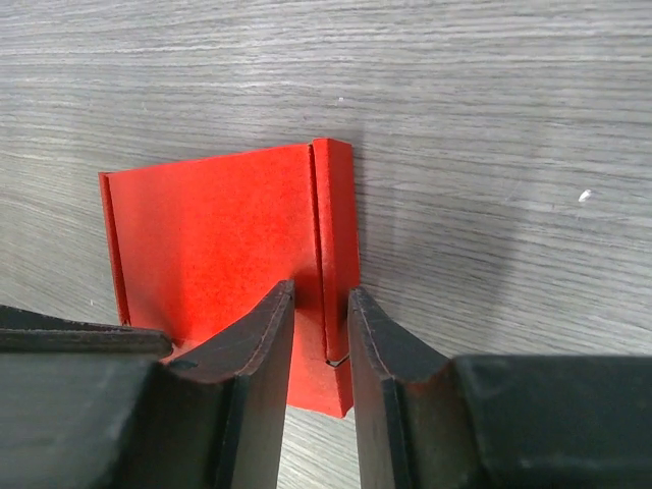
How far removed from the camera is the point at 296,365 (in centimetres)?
15.4

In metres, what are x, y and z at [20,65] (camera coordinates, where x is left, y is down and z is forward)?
(0.206, -0.120, 0.266)

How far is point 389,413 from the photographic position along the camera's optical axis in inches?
2.09

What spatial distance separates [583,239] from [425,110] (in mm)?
67

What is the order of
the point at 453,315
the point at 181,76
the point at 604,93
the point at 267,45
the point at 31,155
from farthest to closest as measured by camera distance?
the point at 31,155 > the point at 181,76 > the point at 267,45 > the point at 453,315 > the point at 604,93

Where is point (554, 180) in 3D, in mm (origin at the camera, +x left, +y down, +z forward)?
(-72, -20, 126)

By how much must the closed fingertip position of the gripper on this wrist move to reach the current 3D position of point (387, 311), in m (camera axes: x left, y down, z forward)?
(-0.027, 0.009, 0.010)

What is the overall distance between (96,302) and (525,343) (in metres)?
0.251

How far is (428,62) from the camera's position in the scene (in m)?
0.140

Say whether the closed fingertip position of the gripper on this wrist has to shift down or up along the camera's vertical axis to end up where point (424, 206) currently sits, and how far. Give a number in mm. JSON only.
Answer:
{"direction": "up", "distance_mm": 32}

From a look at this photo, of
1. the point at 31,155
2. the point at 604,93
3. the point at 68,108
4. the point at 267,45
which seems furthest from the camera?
the point at 31,155

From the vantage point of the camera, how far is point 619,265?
0.394ft

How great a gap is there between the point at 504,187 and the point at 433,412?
0.356 ft

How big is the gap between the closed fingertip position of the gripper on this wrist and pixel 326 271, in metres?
0.011

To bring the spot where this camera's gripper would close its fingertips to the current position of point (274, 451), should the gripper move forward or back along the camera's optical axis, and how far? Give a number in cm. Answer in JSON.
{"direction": "back", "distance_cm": 5.6}

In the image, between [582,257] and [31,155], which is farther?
[31,155]

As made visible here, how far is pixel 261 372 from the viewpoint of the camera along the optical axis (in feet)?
0.240

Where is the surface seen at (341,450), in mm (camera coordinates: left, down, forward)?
(-6, 93, 179)

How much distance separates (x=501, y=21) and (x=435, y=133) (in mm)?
40

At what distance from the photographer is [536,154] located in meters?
0.127

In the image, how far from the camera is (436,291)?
0.149m

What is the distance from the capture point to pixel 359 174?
6.21 inches

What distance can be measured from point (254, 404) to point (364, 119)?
118 mm

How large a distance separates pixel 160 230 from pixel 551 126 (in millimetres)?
164

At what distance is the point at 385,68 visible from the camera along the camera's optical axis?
5.80 inches

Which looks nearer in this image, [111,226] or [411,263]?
[411,263]

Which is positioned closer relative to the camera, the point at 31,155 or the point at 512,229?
the point at 512,229
